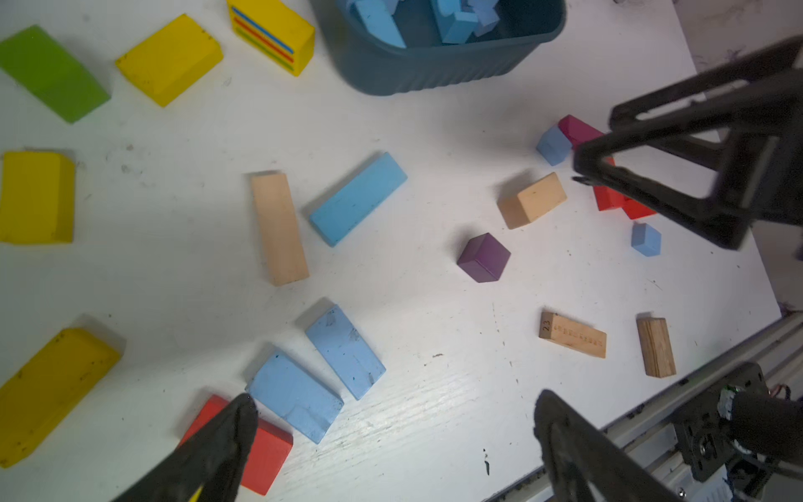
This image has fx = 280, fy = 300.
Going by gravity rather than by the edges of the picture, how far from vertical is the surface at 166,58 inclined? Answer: Roughly 90 deg.
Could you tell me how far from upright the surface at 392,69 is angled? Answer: Roughly 10 deg.
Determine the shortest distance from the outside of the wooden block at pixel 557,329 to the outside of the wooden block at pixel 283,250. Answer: Roughly 0.23 metres.
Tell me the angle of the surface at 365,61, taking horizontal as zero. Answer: Roughly 82 deg.
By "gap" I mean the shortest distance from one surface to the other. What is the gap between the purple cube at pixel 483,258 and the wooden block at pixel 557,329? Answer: Roughly 0.08 metres.
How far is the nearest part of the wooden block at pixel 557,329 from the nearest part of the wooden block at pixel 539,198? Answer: Roughly 0.08 metres.
